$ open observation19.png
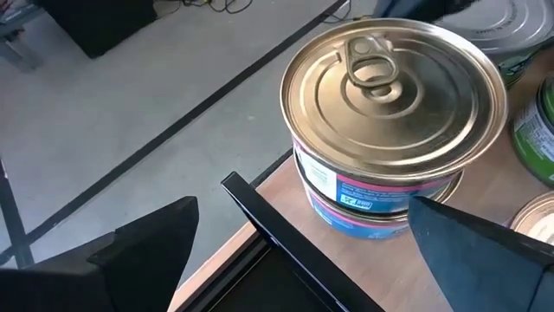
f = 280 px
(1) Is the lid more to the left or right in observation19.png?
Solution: right
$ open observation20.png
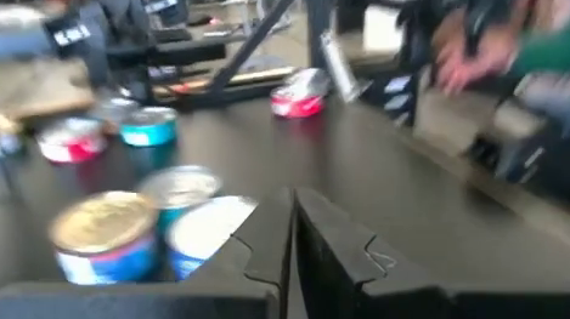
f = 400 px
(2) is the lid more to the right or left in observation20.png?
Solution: left
